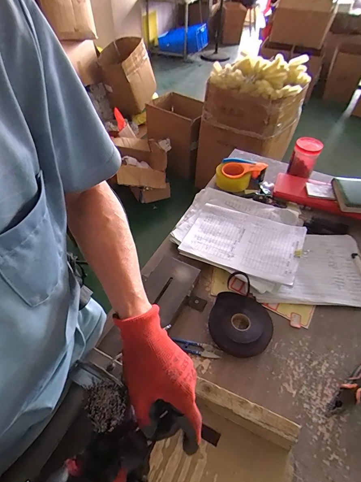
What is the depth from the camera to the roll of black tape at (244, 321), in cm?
64.5
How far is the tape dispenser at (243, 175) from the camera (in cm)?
100.7
